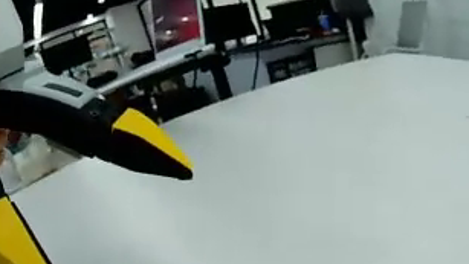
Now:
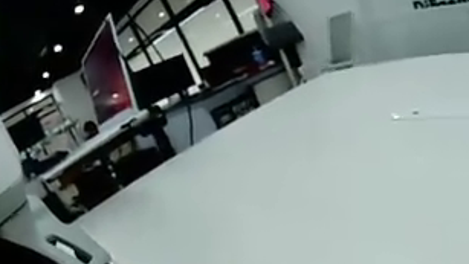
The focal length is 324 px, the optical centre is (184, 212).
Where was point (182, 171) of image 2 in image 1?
[237, 113]
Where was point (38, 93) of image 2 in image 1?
[91, 17]
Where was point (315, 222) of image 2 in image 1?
[388, 194]
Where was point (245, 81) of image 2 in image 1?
[306, 42]
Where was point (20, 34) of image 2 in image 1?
out of view
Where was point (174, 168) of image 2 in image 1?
[230, 108]
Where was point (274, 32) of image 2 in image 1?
[345, 1]
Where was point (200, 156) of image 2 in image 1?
[258, 102]
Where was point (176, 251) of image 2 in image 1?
[234, 191]
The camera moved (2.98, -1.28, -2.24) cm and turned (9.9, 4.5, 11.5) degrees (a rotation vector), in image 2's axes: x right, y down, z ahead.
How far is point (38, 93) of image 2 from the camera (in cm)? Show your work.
Same point in image 1: (91, 17)
Lens distortion: too large to triangulate
Depth by eye ≈ 438.2 cm
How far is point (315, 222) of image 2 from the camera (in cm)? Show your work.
Same point in image 1: (388, 194)
Lens distortion: too large to triangulate
Depth by eye ≈ 24.7 cm
